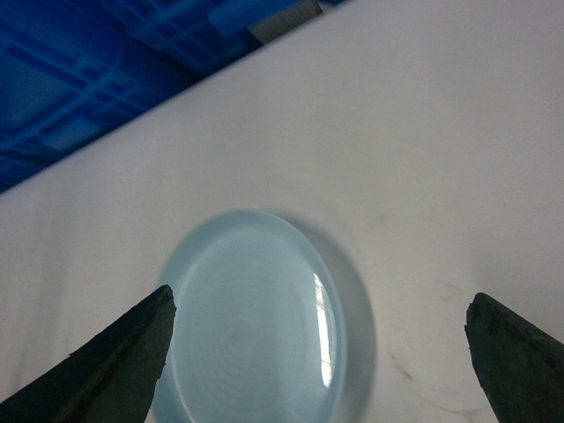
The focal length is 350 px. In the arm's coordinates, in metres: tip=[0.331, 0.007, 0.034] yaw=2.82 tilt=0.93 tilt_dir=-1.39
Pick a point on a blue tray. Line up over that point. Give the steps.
Blue tray: pixel (252, 330)
Spot straight below the gripper: (419, 307)
Gap right in the image ≈ -0.118 m
Gap up in the image ≈ -0.017 m
Image right, in the arm's axes = (cos(yaw), sin(yaw)) = (cos(2.82), sin(2.82)) = (-0.949, 0.316)
Image up, in the arm's axes = (-sin(yaw), cos(yaw)) = (-0.316, -0.949)
Move = gap right * image right + gap up * image up = -0.118 * (-0.949, 0.316) + (-0.017) * (-0.316, -0.949) = (0.117, -0.021) m
Target = tip + move = (0.331, 0.007) + (0.117, -0.021) = (0.448, -0.014) m
Length of the move = sqrt(0.117^2 + (-0.021)^2) = 0.119 m
Lined up to begin with (within 0.02 m)? 0.119 >= 0.02, so no
